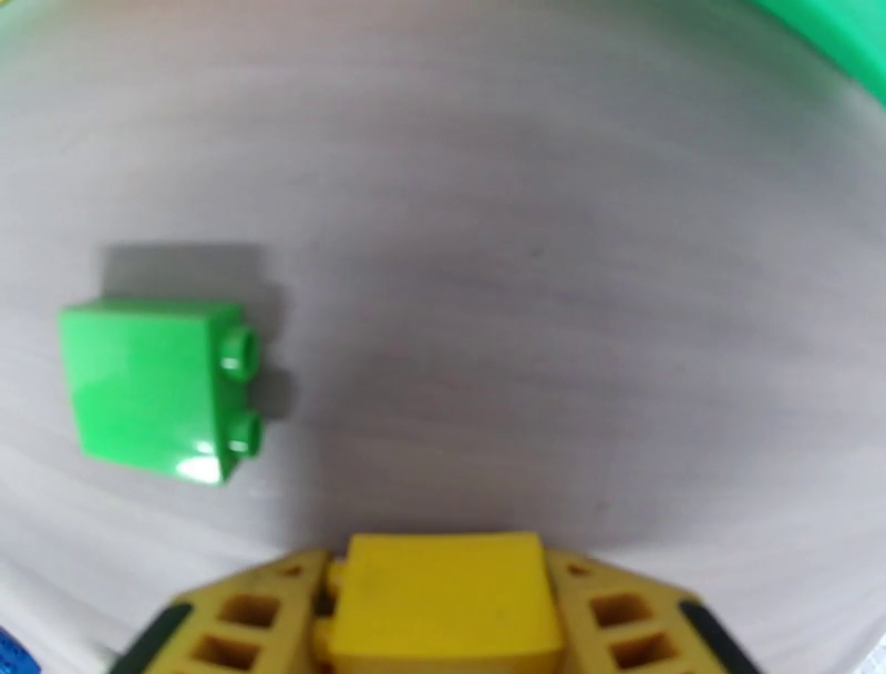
(1) An arrow drawn on the photo from the loose green square brick at (155, 388) to the glossy yellow studded plastic brick at (443, 589) points which way horizontally, left or right? Return JSON.
Solution: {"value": "right"}
(2) Suppose the robot picks up the loose green square brick at (155, 388), then the glossy yellow studded plastic brick at (443, 589). Which way does its hand move between the picks, right or left? Return JSON.
Solution: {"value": "right"}
